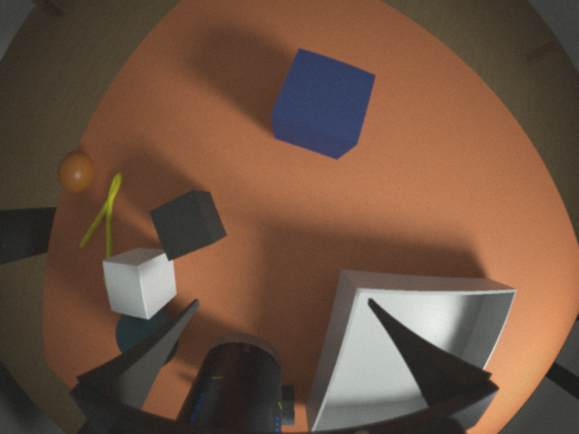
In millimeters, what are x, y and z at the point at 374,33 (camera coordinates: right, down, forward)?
(84, -180, 167)

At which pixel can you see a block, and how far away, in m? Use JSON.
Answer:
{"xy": [187, 223], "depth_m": 0.139}

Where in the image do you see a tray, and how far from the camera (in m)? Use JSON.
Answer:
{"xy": [374, 357], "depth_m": 0.185}

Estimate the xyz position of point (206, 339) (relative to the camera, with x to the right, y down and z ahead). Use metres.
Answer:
(-0.075, 0.112, 0.182)

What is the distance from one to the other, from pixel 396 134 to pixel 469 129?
9.5cm

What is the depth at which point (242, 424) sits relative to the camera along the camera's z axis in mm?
87

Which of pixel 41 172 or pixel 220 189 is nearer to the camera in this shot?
pixel 220 189

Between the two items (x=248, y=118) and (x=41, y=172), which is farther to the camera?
(x=41, y=172)

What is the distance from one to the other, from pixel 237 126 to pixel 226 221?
0.247 ft

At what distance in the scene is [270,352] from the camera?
0.565 feet

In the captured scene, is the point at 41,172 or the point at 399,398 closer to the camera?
the point at 399,398

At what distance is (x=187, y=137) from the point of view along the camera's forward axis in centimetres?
17.0

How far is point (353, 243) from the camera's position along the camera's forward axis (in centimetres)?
17.9

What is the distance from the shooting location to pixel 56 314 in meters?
0.177

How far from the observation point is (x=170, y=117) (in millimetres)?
168

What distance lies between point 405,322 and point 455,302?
0.062 metres

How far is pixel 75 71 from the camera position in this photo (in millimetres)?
878

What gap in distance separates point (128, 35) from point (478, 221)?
70.66 inches

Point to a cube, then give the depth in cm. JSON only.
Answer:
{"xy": [322, 104], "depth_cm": 12.1}

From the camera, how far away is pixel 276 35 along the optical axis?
0.542 feet

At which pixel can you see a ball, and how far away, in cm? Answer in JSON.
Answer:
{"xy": [75, 171], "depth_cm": 13.7}
